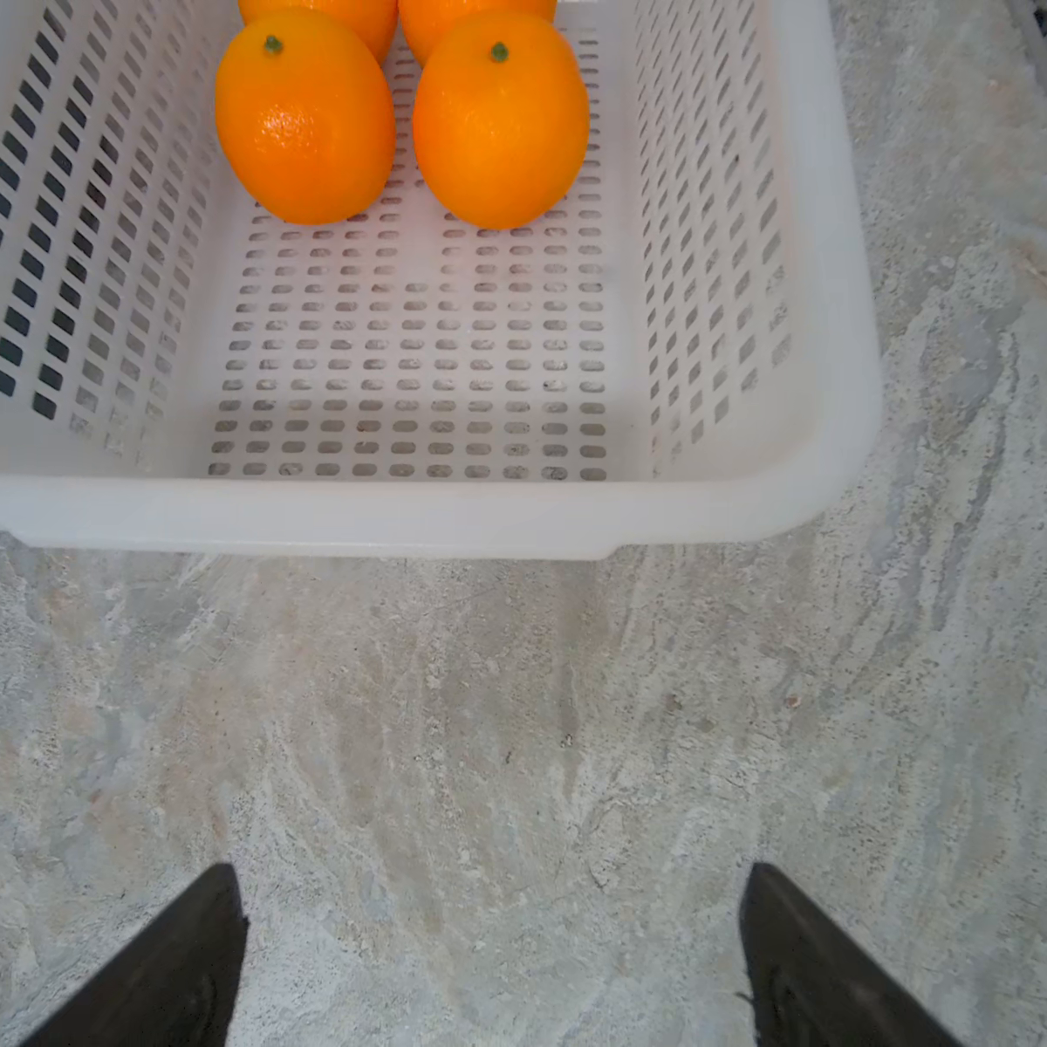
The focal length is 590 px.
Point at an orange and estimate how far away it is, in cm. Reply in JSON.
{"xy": [308, 133], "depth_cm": 23.7}
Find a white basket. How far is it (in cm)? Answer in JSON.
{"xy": [127, 365], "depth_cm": 23.5}
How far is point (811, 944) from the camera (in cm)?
7.4
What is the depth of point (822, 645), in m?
0.23
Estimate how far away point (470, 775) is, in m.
0.22
